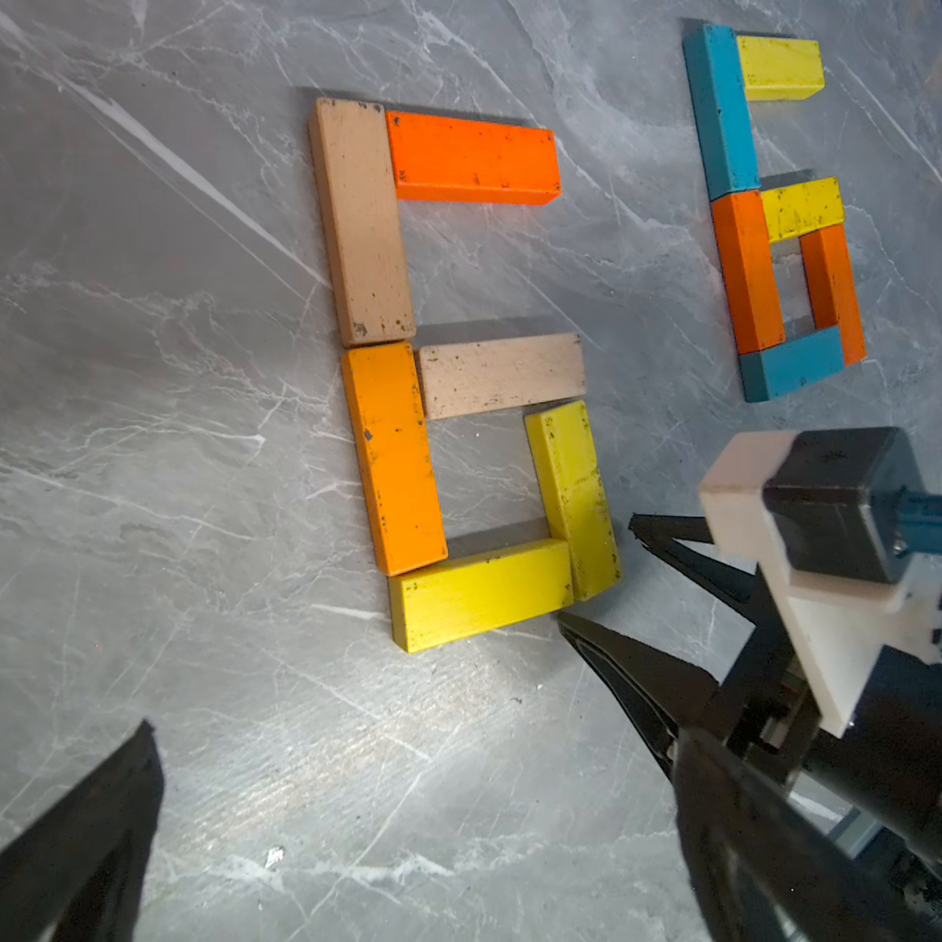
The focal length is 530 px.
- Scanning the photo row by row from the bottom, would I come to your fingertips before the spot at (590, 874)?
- No
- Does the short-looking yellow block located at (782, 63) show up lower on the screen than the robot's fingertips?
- No
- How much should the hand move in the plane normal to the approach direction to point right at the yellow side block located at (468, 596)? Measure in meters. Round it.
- 0.02 m right / 0.06 m down
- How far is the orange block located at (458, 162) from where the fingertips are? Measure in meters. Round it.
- ~0.22 m
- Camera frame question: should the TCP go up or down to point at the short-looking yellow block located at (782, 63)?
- Up
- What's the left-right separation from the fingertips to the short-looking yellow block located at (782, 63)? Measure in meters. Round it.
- 0.23 m right
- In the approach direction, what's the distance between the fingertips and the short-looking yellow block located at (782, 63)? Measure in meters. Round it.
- ~0.35 m
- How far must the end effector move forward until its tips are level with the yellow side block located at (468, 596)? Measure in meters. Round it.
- ~0.12 m
